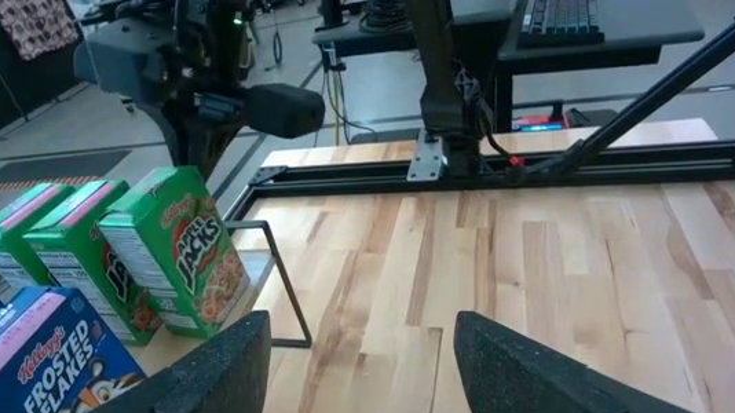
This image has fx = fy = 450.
How wide does the green cereal box @ (161, 226) measure? No need to be exact. Tell me briefly.
=> Maybe 8 cm.
How long is the green cereal box @ (161, 226), measured along its longest visible side? No need to be exact. Tell me briefly.
=> Probably 13 cm.
